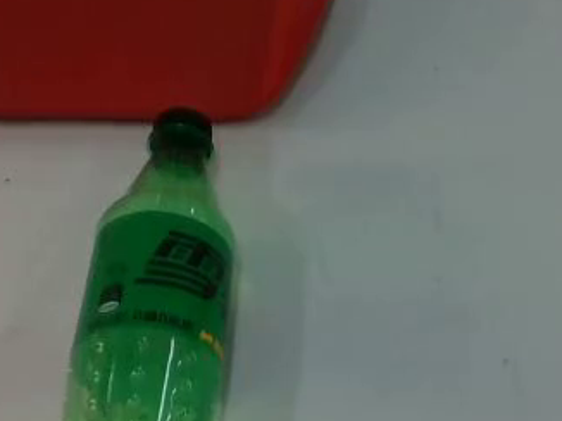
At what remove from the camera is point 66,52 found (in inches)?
24.61

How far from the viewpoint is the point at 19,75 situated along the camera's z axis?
61.5 cm

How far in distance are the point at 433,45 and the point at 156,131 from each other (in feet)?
0.589

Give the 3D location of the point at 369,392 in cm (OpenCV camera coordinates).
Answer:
(3.9, 8.0, 45.6)

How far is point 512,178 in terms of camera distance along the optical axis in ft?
1.743

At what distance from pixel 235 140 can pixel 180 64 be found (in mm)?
68

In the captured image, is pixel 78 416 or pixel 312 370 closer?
pixel 78 416

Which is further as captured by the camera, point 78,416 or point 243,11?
point 243,11

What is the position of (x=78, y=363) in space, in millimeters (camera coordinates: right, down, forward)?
(-79, 60, 423)

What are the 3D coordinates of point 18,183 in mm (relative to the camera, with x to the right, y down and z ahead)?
(-135, -13, 565)

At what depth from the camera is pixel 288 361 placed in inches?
18.59

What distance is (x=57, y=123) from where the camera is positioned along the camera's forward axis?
59.3 cm

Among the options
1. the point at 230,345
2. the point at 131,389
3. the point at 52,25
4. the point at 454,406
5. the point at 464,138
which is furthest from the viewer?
the point at 52,25

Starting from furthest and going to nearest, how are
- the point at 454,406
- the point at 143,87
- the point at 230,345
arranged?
the point at 143,87, the point at 230,345, the point at 454,406

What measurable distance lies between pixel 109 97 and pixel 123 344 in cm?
21.6

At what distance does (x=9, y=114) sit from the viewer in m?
0.594

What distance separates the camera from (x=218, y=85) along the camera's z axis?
0.596m

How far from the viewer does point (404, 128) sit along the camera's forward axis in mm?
565

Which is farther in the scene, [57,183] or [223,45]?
[223,45]

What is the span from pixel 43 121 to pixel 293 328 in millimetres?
202

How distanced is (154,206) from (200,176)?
0.049 metres

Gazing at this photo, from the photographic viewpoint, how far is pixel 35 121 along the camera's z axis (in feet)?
1.954

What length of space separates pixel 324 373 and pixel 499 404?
0.078 metres
